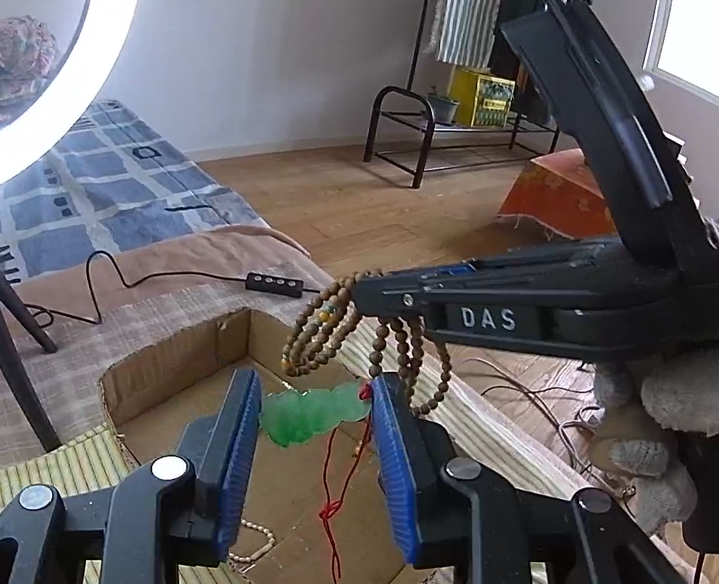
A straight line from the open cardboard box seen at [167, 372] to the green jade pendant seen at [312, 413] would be 0.277 metres long.
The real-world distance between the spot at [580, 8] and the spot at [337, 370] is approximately 0.316 metres.
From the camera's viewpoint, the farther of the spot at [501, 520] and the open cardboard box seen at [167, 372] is the open cardboard box seen at [167, 372].
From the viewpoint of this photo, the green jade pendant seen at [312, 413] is 0.120 metres away.
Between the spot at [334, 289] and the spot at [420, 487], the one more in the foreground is the spot at [420, 487].
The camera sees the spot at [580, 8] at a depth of 0.094 metres.
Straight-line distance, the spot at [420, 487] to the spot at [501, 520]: 0.017 metres.
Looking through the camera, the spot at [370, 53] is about 1.955 metres away.
